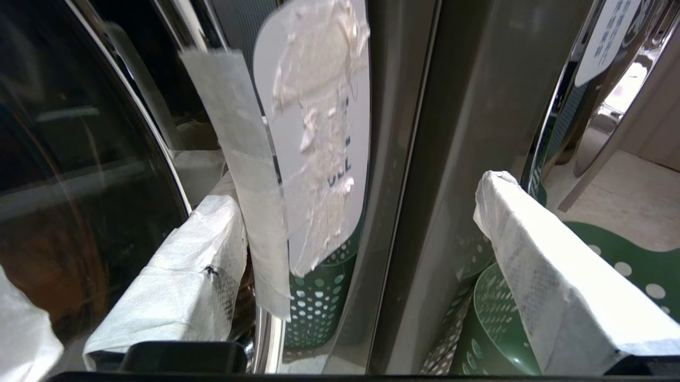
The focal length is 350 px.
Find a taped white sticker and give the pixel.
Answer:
[318,132]

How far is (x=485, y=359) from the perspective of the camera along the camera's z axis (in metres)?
0.317
